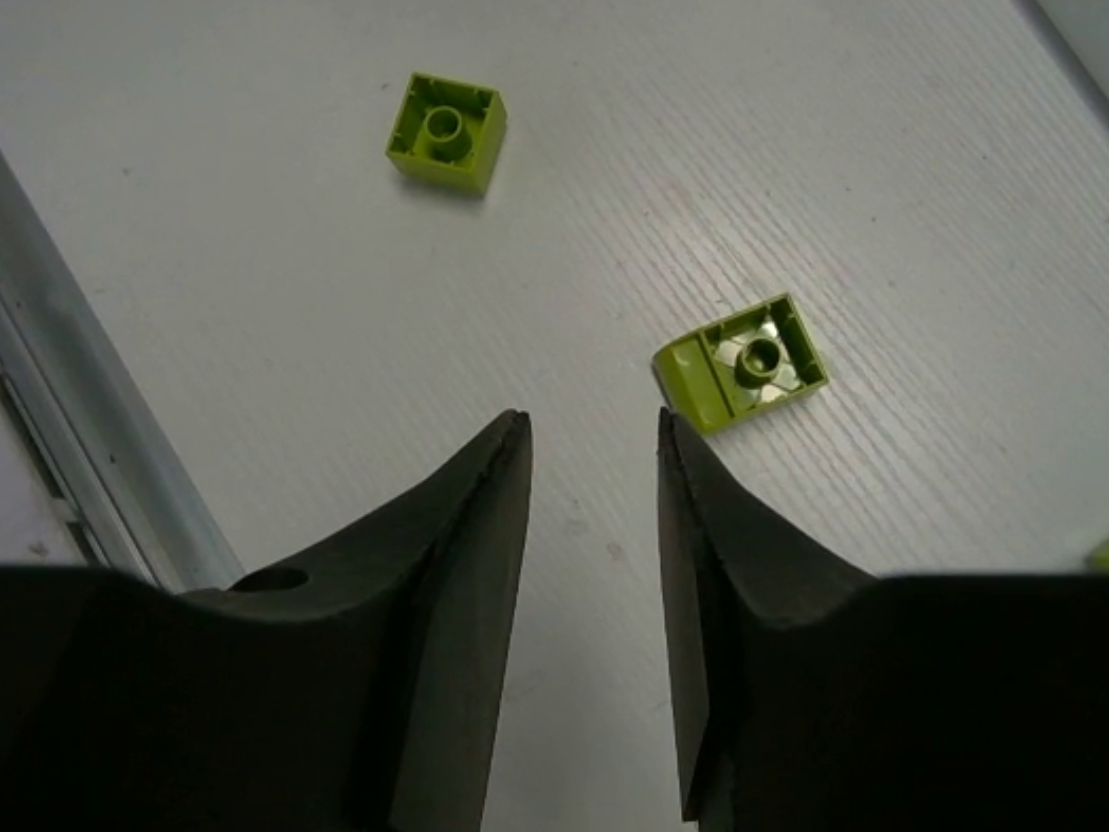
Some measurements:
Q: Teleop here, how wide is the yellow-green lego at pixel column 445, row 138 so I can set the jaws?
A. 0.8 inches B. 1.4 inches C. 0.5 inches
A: B
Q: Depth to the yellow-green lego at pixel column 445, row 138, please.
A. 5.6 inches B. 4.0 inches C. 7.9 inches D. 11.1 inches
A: D
